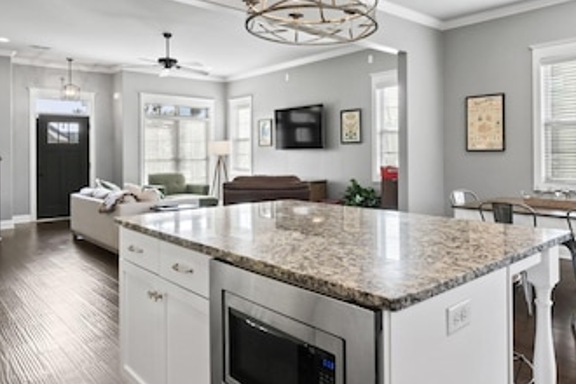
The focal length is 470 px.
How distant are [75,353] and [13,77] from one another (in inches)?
280

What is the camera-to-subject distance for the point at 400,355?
1143 millimetres

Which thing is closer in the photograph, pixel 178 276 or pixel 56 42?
pixel 178 276

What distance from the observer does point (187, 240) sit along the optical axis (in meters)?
1.86

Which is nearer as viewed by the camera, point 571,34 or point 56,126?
point 571,34

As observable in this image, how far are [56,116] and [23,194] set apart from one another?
1.54 m

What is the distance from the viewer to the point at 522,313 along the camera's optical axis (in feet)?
11.4

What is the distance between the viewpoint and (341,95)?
7593 mm

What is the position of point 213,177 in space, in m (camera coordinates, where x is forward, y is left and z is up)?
(10.52, 1.55, 0.38)

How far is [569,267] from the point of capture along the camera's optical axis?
4.61 metres

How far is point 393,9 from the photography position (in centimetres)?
516

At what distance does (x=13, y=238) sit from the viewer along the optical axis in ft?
24.8

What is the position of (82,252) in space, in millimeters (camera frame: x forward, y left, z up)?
(6367, 2518, -709)

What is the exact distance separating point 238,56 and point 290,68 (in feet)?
3.27

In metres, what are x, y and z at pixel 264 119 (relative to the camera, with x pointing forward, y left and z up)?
(9.35, 0.42, 1.48)

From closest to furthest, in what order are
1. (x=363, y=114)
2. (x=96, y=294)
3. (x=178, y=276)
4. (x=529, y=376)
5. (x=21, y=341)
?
(x=178, y=276) → (x=529, y=376) → (x=21, y=341) → (x=96, y=294) → (x=363, y=114)

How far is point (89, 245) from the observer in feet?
22.4

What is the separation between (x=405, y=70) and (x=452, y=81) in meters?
0.78

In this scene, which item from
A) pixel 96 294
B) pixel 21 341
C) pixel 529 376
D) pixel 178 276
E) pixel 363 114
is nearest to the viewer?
pixel 178 276

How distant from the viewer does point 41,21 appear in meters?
6.20

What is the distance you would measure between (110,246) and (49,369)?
10.4 feet

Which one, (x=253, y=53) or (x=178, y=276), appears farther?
(x=253, y=53)

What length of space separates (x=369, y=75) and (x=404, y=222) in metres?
5.25
